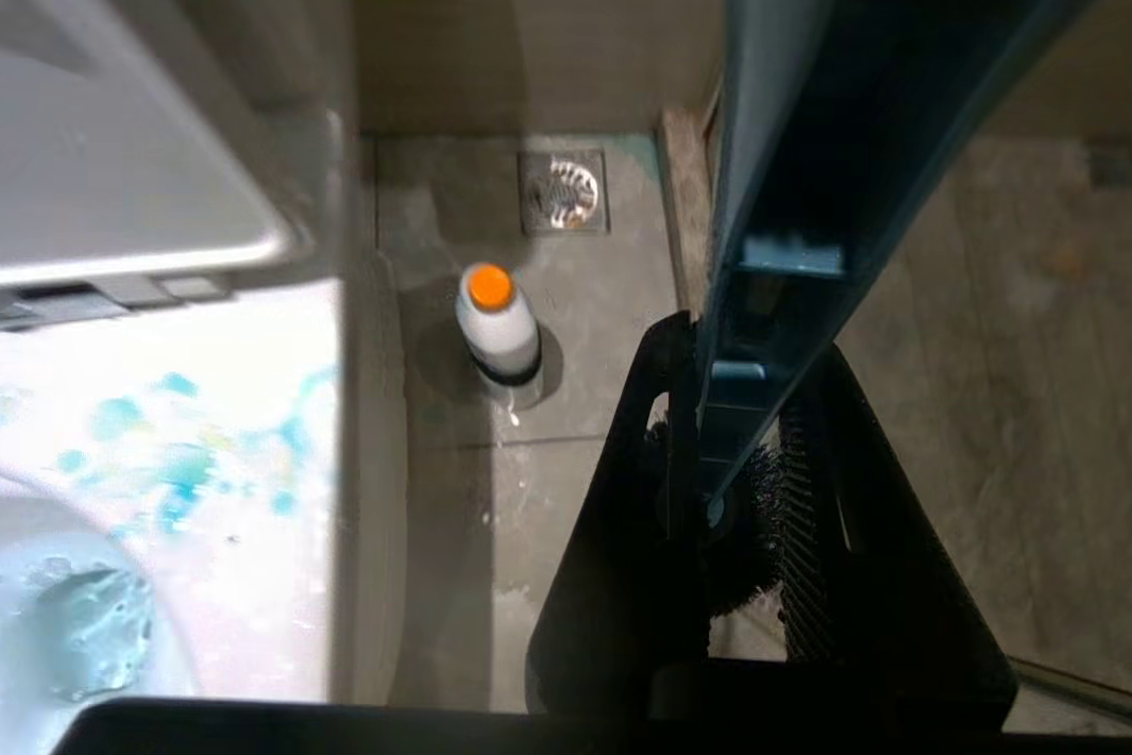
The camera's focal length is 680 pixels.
(1) distance from camera to the small whitish bottle? Tell me briefly.
Solution: I'd estimate 506 mm.
(2) How wide do my fingers need to spread to hold the floor drain? Tell me briefly.
Solution: My estimate is 96 mm.
(3) The floor drain is how far from the camera? Tell me briefly.
Solution: That's 766 mm.
